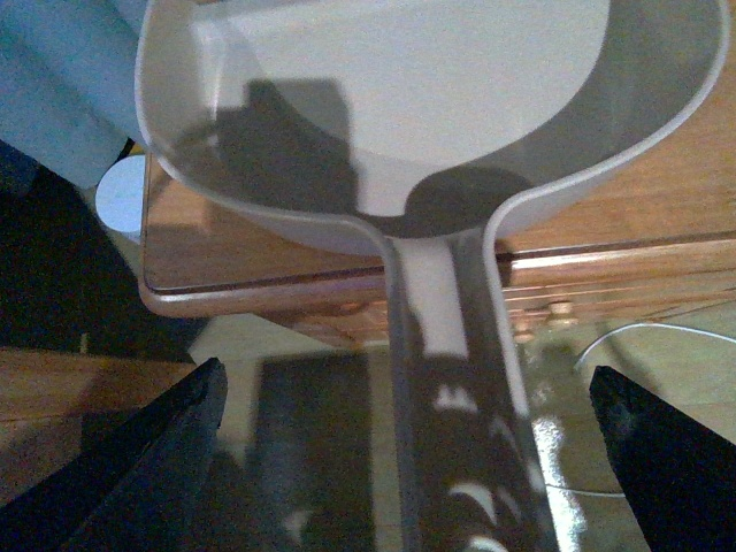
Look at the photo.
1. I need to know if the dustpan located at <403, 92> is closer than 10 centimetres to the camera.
no
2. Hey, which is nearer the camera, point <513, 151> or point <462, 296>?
point <462, 296>
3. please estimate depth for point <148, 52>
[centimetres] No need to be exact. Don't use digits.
nineteen centimetres
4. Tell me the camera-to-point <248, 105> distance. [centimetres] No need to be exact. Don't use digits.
twenty-three centimetres
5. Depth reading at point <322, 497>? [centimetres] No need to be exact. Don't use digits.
sixty-five centimetres
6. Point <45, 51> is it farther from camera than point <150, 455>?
yes
